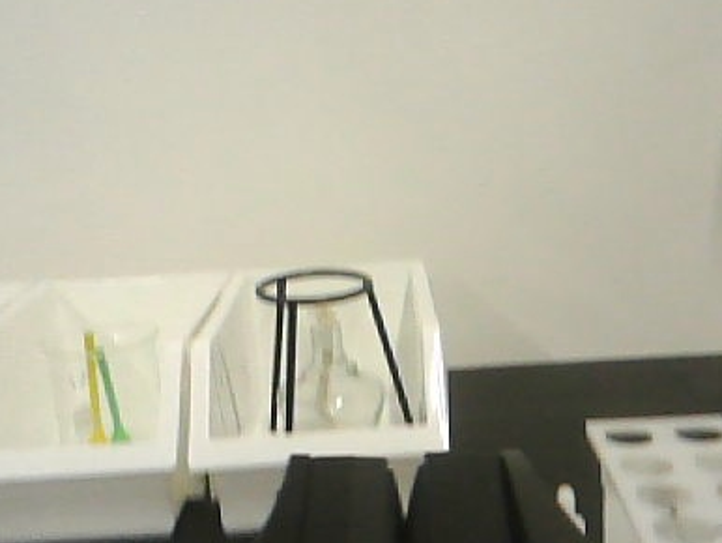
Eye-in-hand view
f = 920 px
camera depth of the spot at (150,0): 30.4 inches.
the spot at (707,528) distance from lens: 14.1 inches.
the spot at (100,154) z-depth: 31.6 inches.
